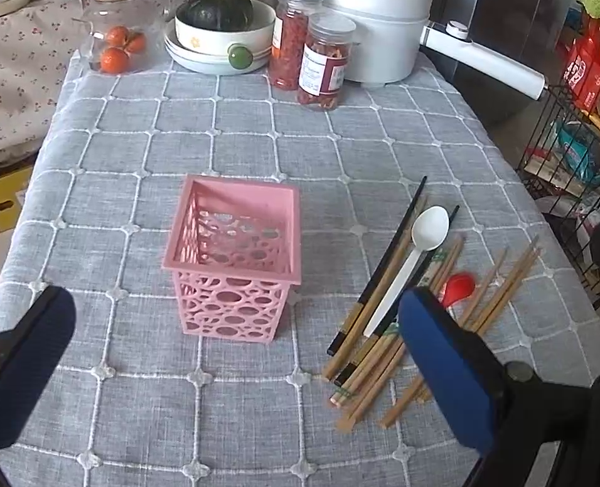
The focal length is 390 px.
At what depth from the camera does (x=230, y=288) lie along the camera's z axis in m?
0.221

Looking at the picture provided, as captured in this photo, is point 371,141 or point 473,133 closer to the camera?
point 371,141

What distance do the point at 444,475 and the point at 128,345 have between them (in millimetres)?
253

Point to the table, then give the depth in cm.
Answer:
(252, 415), 24.8 cm

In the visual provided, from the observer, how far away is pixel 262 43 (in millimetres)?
456

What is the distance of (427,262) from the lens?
35.0cm

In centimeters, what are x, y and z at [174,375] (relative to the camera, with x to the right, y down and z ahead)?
(-8.5, 9.7, 25.5)

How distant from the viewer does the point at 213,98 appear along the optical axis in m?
0.455

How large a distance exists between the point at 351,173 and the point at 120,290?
263 millimetres

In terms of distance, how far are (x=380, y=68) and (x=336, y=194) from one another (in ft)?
0.770

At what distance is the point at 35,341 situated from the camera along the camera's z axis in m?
0.074

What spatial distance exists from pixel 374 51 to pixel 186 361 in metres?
0.441

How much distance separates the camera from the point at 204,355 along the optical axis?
0.269 metres

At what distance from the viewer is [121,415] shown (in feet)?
0.744

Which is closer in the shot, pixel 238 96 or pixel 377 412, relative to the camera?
pixel 377 412

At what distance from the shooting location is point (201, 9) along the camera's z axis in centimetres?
43.6

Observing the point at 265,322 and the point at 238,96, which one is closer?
the point at 265,322

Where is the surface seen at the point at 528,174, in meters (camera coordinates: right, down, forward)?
(0.395, -0.097, 0.567)
